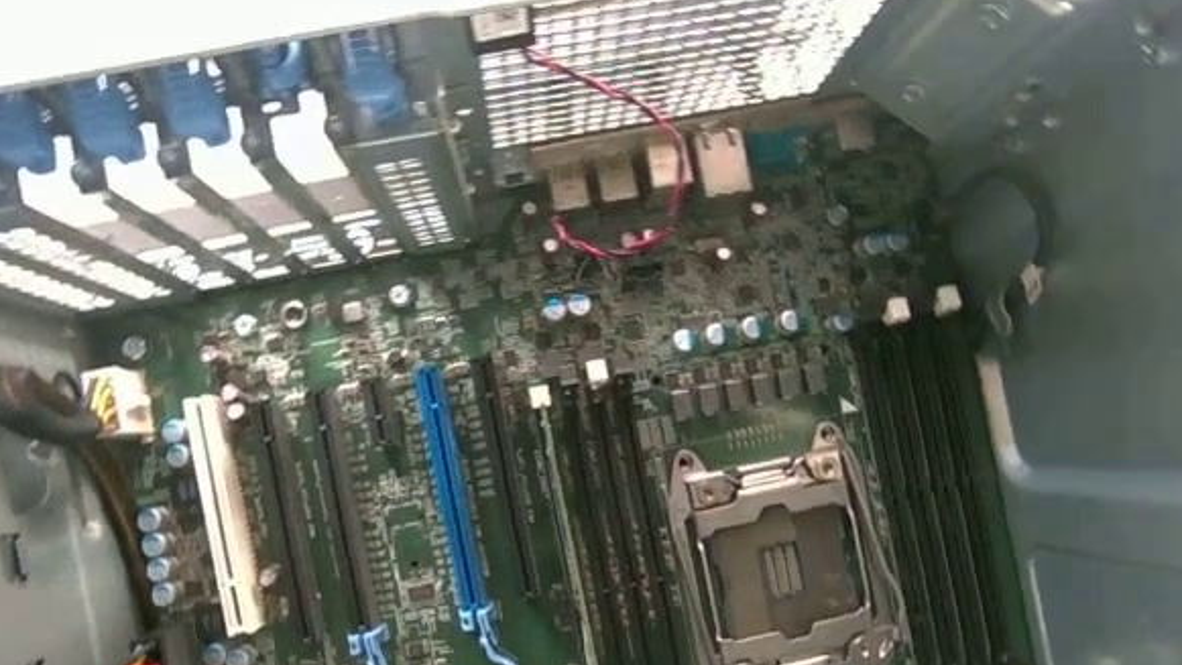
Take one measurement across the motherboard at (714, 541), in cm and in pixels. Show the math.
True size ≈ 30.4 cm
Endpoints: (205, 661), (991, 477)
Size in pixels = √((991 − 205)² + (661 − 477)²) = 807 px
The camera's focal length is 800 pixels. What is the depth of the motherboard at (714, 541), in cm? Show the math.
Distance = focal length × true size / size in pixels = 800 × 30.4 / 807 = 30.1 cm
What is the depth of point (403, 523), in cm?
30.0
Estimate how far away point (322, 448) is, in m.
0.290
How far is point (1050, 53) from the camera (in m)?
0.206
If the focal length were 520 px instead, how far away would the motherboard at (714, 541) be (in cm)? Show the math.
Distance = focal length × true size / size in pixels = 520 × 30.4 / 807 = 19.6 cm
